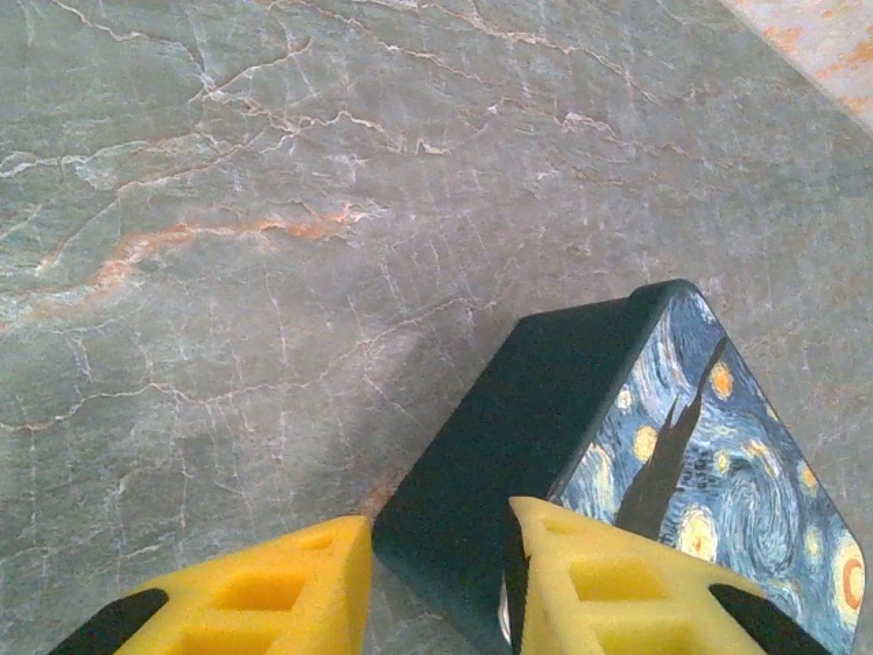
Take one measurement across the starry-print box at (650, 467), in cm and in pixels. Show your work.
Actual span ≈ 15.5 cm
Endpoints: (415, 466), (809, 468)
Apparent span = √((809 - 415)² + (468 - 466)²) = 394 px
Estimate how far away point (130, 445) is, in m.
0.152
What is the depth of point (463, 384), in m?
0.218
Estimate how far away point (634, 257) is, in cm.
28.8
